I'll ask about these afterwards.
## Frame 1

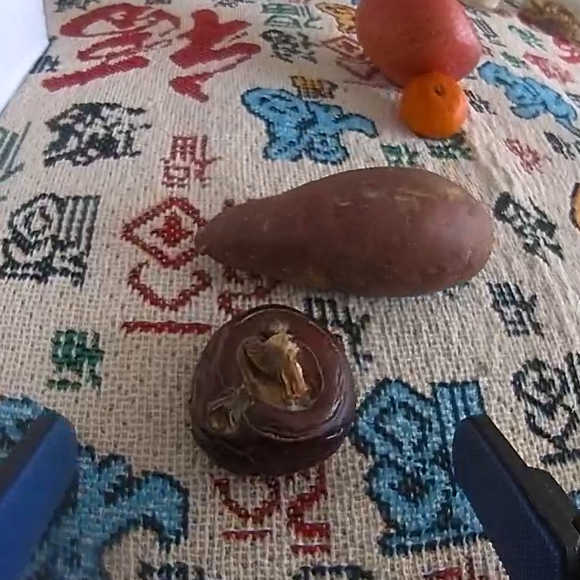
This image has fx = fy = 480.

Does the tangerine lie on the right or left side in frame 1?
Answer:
Right.
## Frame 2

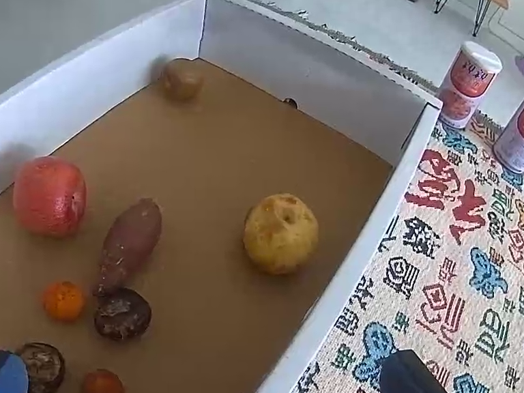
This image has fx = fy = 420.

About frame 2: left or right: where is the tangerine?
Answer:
Left.
